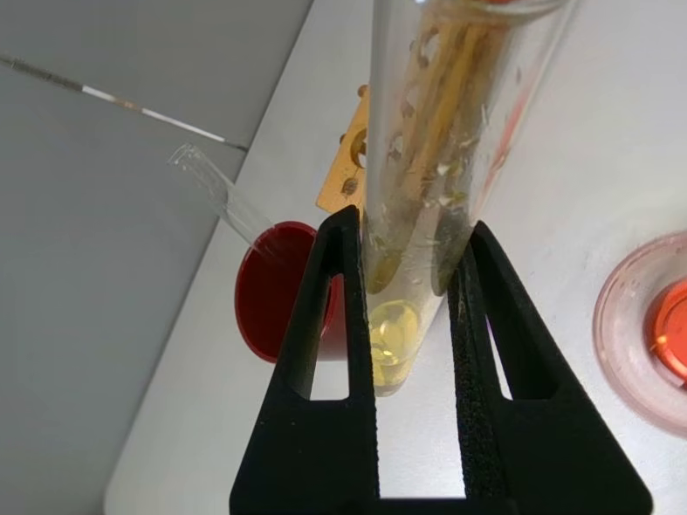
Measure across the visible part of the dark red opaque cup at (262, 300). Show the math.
Physical size ≈ 7.8 cm
Edges: (248, 346), (287, 221)
Apparent size = sqrt((287 - 248)^2 + (346 - 221)^2) = 131 px
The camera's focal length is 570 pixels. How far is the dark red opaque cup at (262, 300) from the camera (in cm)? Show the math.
Distance = focal length * physical size / apparent size = 570 * 7.8 / 131 = 33.9 cm
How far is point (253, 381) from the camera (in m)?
0.455
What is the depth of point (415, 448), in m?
0.356
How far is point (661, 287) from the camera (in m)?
0.283
